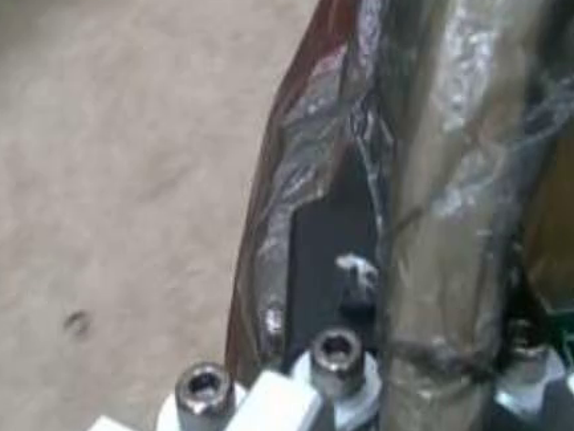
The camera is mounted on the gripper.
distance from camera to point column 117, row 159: 19.7 in
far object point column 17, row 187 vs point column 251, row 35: point column 251, row 35
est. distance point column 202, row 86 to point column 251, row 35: 2.5 in
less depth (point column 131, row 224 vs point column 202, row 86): point column 131, row 224
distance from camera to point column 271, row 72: 21.6 in
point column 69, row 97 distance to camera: 20.9 in
